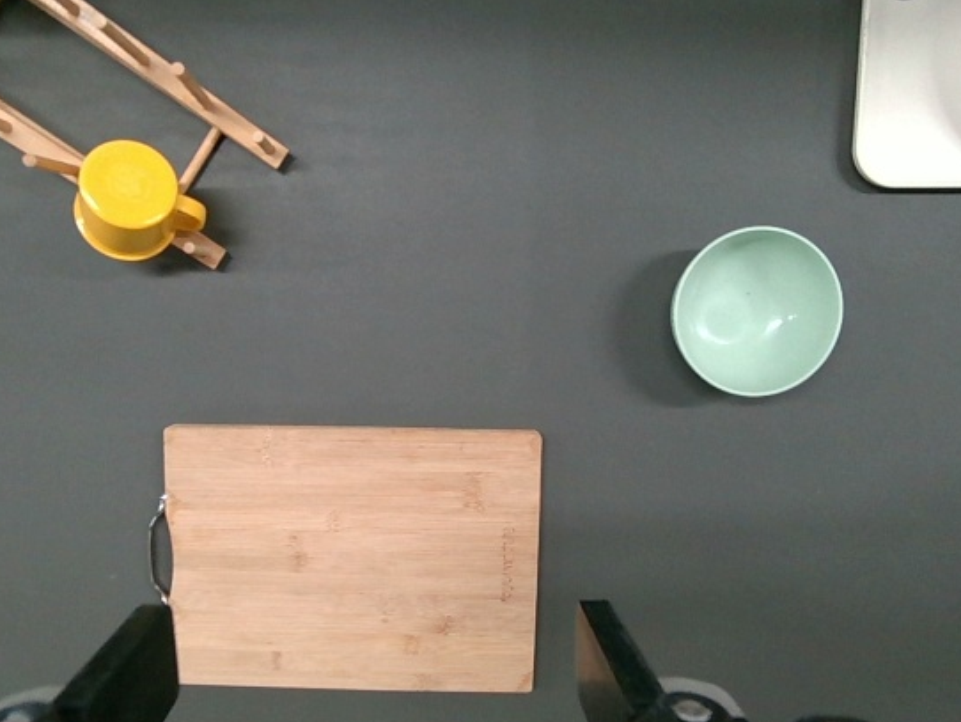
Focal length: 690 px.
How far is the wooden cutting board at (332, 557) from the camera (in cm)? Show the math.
Real span: about 32.5 cm
Endpoints: (173, 554), (535, 562)
Span in pixels = sqrt((535 - 173)^2 + (562 - 554)^2) = 362 px
Distance = focal length * real span / span in pixels = 690 * 32.5 / 362 = 61.9 cm
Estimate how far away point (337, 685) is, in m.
0.626
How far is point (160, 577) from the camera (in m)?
0.630
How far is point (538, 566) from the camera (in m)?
0.621
